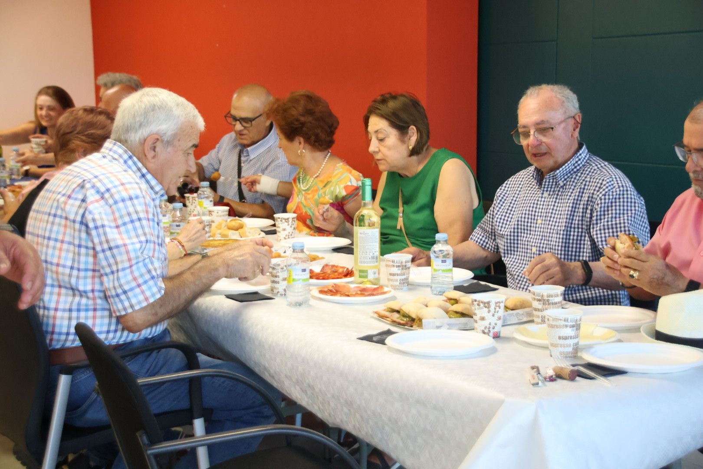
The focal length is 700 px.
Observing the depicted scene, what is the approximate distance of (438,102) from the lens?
13.9 feet

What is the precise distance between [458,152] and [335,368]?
3016mm

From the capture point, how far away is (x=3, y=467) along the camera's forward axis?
2885 millimetres

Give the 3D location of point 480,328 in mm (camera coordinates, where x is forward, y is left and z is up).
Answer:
(1660, -307, -224)

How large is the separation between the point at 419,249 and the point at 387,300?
642 millimetres

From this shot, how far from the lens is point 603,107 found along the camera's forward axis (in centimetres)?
381

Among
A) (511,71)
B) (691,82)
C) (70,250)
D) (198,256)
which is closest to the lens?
(70,250)

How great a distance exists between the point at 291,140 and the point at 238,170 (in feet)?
3.54

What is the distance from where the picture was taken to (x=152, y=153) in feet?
7.18

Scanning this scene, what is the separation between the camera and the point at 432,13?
13.5ft

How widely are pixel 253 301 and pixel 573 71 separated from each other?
8.64ft

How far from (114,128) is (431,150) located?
1528 millimetres

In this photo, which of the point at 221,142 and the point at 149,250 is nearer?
the point at 149,250

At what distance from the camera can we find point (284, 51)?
215 inches

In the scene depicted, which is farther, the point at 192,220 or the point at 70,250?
the point at 192,220

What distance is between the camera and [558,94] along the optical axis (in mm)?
2596

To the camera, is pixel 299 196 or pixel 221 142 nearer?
pixel 299 196

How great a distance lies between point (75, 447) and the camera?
6.18 feet

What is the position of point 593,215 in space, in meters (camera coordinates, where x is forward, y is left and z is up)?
(2.46, -0.85, 0.07)

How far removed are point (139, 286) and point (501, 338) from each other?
95 cm

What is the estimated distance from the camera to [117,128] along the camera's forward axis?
85.8 inches

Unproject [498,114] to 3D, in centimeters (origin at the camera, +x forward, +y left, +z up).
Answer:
(439, -93, 76)

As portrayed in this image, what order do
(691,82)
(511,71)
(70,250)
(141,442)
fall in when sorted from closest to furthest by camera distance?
1. (141,442)
2. (70,250)
3. (691,82)
4. (511,71)
